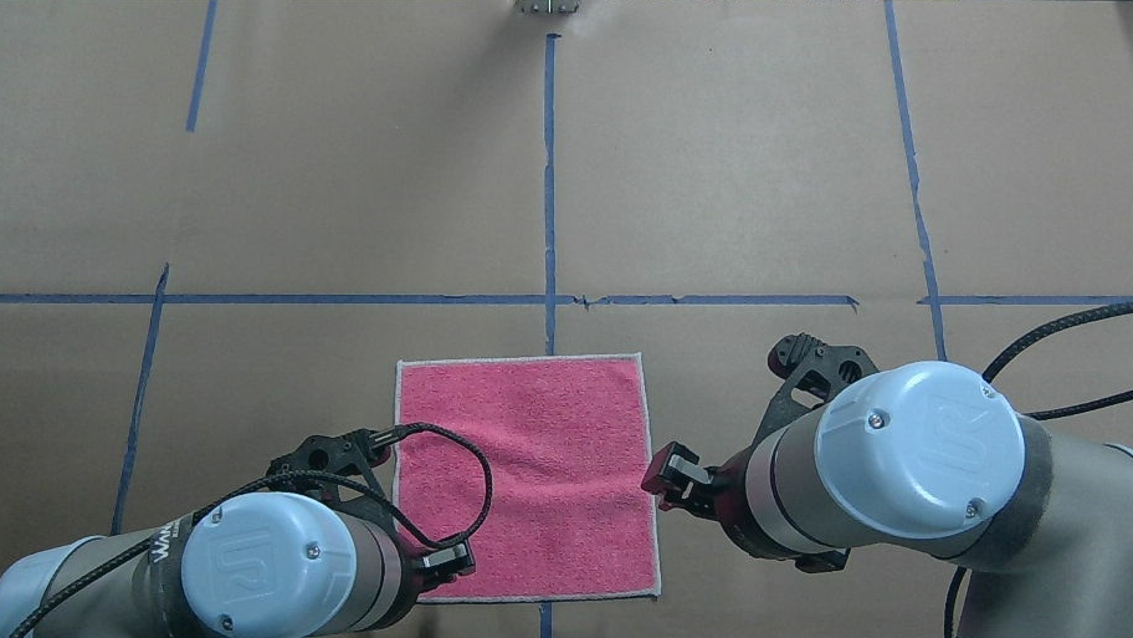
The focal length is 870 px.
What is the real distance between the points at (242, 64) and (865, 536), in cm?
88.9
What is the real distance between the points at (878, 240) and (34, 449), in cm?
87.6
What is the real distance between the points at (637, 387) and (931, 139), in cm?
45.3
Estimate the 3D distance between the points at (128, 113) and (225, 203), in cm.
17.2
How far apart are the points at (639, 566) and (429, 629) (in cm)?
19.9
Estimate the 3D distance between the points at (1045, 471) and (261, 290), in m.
0.747
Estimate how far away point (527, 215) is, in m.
0.935
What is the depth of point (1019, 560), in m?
0.401
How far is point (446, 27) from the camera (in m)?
1.027
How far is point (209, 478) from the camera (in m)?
0.828
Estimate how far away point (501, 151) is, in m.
0.968
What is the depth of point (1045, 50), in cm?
102.3
